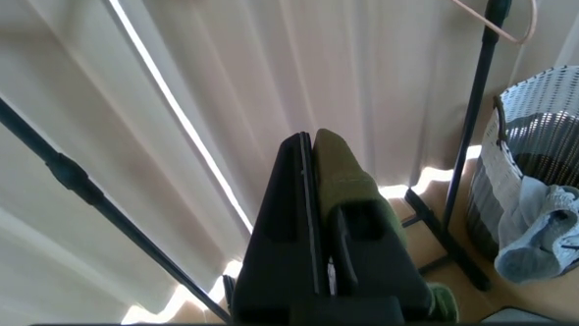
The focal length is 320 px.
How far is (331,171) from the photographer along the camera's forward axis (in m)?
0.15

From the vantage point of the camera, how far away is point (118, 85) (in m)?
0.59

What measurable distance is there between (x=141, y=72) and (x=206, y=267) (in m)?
0.73

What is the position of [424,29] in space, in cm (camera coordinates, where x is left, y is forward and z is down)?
(-30.2, 70.8, -29.8)

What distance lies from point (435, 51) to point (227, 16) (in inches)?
19.60

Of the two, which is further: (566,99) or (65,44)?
(566,99)

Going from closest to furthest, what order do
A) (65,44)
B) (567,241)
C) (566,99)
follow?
(65,44), (567,241), (566,99)

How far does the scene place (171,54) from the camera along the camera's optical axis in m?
0.58

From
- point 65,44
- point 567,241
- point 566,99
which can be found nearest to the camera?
point 65,44

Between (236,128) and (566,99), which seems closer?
(236,128)

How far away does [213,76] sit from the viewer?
63.5cm

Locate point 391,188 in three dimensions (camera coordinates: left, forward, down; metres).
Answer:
(-0.353, 1.114, 0.087)

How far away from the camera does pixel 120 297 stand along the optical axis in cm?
104.5

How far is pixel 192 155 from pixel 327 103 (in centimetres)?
34.8

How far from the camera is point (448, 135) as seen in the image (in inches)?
39.36

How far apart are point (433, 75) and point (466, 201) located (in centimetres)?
53.3

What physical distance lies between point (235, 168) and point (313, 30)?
1.281ft

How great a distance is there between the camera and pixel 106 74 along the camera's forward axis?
571 millimetres

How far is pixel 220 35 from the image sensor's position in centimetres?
58.5

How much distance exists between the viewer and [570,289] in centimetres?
91.9

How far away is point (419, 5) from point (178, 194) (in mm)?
722

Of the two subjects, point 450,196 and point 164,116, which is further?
point 450,196

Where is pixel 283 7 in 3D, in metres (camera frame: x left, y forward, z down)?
(0.012, 0.584, -0.287)
